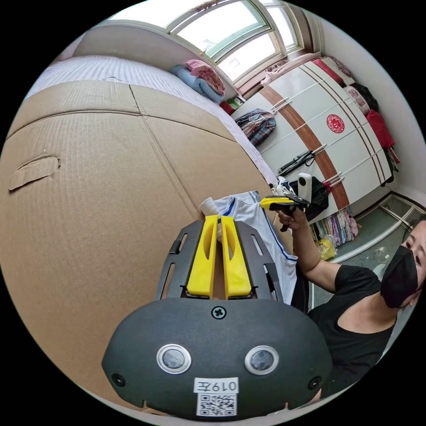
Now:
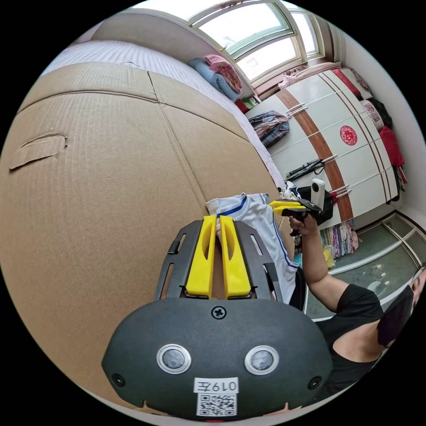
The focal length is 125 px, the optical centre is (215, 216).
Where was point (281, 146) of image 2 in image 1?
[269, 143]
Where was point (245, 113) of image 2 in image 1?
[230, 114]
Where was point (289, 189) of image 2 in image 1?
[281, 184]
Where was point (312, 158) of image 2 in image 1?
[302, 150]
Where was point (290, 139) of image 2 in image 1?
[278, 135]
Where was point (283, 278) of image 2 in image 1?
[283, 273]
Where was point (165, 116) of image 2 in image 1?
[149, 128]
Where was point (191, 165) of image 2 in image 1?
[176, 172]
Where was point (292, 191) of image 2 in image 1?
[284, 186]
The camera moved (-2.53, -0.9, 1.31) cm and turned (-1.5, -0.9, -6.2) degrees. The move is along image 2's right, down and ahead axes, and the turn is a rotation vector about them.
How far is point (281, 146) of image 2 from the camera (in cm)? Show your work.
Match in image 1: (269, 143)
Lens distortion: too large to triangulate
Depth ≈ 233.8 cm
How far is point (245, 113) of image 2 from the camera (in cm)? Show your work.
Match in image 1: (230, 114)
Lens distortion: too large to triangulate
Depth ≈ 252.6 cm
